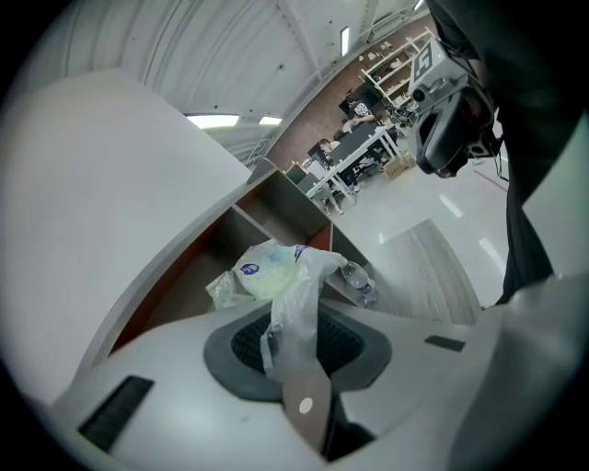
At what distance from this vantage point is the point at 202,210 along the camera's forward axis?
0.328 meters

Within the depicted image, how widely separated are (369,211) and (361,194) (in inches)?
26.39

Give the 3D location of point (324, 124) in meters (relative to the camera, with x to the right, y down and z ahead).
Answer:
(0.997, -3.703, 3.959)

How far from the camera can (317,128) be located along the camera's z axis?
13.342 ft

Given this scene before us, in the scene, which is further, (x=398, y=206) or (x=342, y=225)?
(x=342, y=225)

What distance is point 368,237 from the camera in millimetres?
1717

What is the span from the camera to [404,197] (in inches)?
63.52

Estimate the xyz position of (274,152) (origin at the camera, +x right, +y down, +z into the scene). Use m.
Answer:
(-0.761, -3.043, 4.738)

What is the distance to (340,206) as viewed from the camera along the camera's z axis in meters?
2.885

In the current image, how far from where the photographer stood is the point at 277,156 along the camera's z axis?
480.7cm

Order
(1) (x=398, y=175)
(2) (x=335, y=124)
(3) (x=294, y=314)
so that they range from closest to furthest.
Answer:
(3) (x=294, y=314), (1) (x=398, y=175), (2) (x=335, y=124)

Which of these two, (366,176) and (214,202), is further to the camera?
(366,176)

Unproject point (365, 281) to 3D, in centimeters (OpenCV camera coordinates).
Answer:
(22.5, 15.2, 40.1)

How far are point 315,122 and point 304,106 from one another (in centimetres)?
70.3

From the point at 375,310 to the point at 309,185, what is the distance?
8.023 feet

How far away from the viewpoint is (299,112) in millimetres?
3860

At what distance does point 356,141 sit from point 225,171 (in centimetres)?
226.5

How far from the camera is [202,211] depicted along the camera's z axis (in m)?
0.327

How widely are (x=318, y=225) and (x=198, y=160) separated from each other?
0.495 meters

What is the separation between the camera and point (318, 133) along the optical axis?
13.642 ft

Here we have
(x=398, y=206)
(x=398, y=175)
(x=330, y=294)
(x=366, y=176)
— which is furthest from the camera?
(x=366, y=176)

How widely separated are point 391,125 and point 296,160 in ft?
10.708

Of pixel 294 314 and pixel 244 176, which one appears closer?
pixel 294 314
